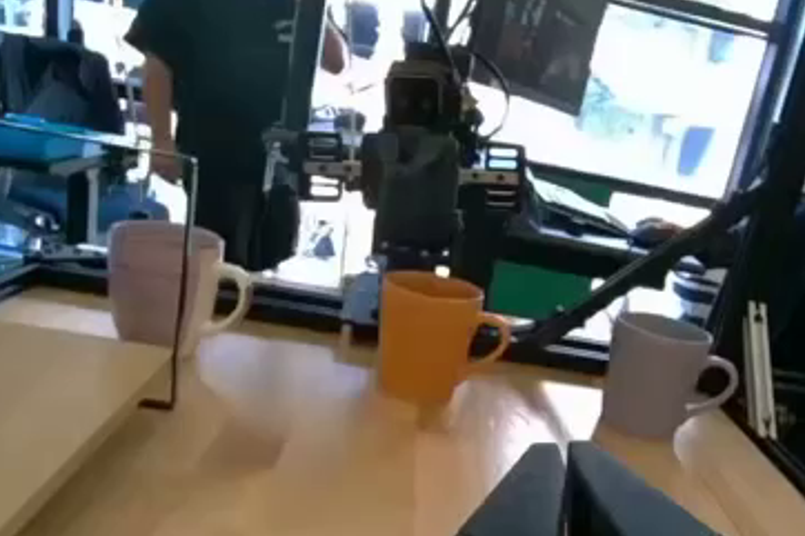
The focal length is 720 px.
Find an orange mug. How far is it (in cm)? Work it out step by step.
Position in the image: (432, 305)
Opposite edges: (440, 402), (448, 278)
Size in pixels = sqrt((448 - 440)^2 + (402 - 278)^2) = 124 px
Real size ≈ 11.2 cm
Depth = focal length * real size / size in pixels = 720 * 11.2 / 124 = 65.0 cm
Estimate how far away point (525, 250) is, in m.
1.267
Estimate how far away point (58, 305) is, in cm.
68.5
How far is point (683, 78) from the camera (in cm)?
349.1
